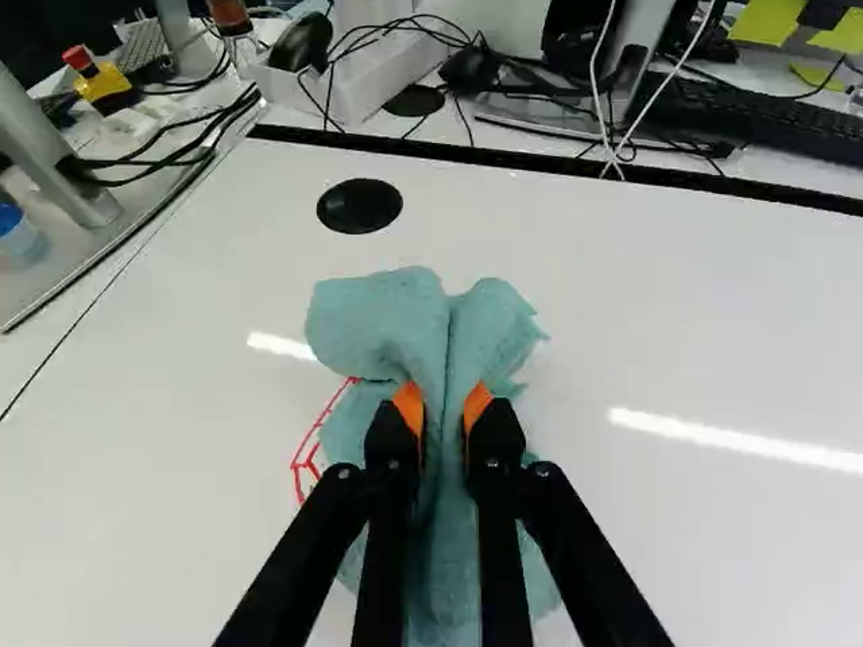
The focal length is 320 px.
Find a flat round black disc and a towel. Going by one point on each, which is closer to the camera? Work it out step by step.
Flat round black disc: pixel (360, 204), depth ≈ 32.2 cm
Towel: pixel (376, 321), depth ≈ 17.2 cm
Depths: 17.2 < 32.2
Closer to the camera: towel
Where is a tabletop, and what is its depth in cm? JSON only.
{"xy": [676, 325], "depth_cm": 25.8}
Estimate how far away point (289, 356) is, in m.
0.235
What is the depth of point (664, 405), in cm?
22.1
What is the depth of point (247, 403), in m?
0.216
